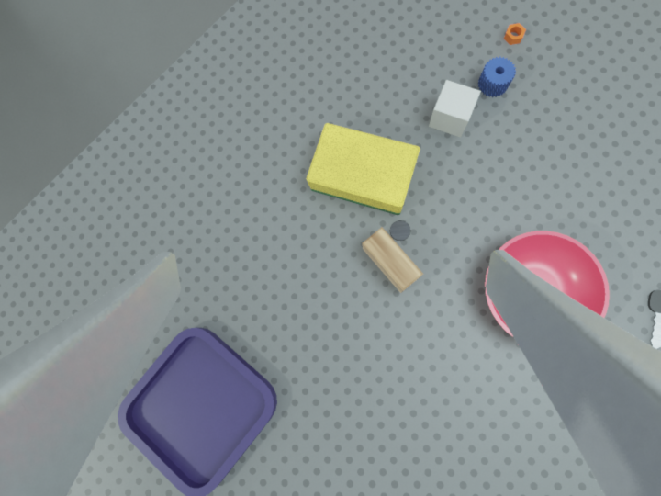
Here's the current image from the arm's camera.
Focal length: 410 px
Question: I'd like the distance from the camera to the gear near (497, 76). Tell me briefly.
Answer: Looks like 37.4 cm.

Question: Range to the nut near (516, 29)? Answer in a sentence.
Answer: Its depth is about 39.9 cm.

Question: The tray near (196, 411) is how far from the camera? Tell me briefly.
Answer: 36.4 cm or so.

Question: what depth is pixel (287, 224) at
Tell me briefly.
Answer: About 39.0 cm from the camera.

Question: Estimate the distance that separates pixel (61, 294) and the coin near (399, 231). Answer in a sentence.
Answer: It's about 33.0 cm.

